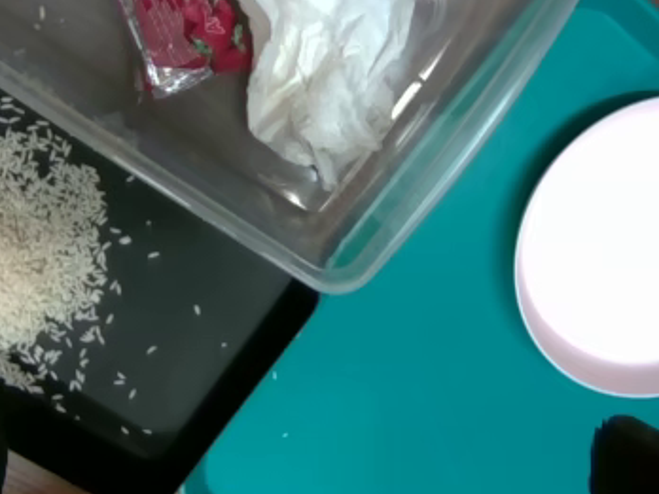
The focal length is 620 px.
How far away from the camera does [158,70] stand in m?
0.304

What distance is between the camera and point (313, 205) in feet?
1.182

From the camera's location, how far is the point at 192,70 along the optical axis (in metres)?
0.308

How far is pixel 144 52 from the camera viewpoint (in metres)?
0.300

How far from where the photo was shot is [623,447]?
9.0 cm

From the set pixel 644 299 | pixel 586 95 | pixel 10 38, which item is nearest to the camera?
pixel 10 38

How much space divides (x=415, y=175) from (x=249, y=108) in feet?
0.305

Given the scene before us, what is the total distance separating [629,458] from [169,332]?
32.0 centimetres

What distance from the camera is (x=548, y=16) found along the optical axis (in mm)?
253

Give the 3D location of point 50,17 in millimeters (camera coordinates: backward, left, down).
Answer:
(-318, 151, -123)

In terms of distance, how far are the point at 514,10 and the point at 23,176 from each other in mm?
289

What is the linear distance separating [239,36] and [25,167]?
0.471ft

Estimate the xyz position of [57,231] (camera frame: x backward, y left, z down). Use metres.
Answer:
(-0.350, 0.158, -0.009)

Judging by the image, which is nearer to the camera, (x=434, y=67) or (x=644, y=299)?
(x=434, y=67)

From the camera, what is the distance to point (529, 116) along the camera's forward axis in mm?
365

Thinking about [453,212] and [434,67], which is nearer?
[434,67]

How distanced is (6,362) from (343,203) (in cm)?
22.7

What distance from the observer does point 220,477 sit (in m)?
0.405

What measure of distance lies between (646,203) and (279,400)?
0.260m

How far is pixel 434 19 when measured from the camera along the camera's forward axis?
1.105 ft

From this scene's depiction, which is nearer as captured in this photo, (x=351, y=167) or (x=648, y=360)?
(x=351, y=167)

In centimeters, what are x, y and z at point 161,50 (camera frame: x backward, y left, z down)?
(-29.7, 8.3, -9.8)

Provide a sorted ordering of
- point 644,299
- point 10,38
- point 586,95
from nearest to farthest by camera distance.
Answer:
point 10,38 < point 586,95 < point 644,299
